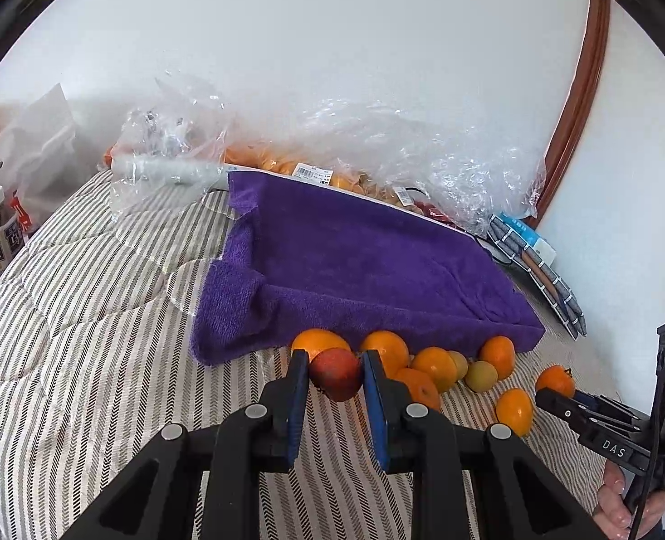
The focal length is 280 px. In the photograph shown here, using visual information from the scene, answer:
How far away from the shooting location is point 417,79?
422 millimetres

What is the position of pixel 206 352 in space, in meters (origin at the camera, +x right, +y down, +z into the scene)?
(-0.070, 0.044, 0.137)

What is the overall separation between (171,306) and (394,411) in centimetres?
16.0

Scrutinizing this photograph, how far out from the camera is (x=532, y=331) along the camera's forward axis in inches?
9.49

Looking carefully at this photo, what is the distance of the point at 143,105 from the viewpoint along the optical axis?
25.0cm

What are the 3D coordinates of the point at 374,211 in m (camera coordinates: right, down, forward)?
(0.055, -0.077, 0.357)

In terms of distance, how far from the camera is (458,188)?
17.78 inches

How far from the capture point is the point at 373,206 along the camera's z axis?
35.6 cm

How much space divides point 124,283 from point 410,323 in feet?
0.697

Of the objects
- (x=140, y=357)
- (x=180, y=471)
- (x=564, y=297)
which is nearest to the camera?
(x=180, y=471)

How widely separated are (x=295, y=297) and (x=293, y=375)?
0.072 meters

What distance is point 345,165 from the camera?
43.2 centimetres

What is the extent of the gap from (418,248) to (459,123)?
1.145 feet

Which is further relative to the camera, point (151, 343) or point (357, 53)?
point (357, 53)

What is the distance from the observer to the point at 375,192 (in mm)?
428

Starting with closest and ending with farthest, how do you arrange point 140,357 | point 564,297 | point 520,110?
point 140,357 → point 564,297 → point 520,110

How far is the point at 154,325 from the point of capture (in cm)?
14.9

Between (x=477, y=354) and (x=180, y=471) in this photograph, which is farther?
(x=477, y=354)

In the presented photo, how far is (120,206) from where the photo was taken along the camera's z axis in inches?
7.66

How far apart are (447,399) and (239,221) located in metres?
0.206

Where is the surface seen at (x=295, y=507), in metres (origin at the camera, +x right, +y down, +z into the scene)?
(-0.018, 0.110, 0.094)

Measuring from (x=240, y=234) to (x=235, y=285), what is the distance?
65mm
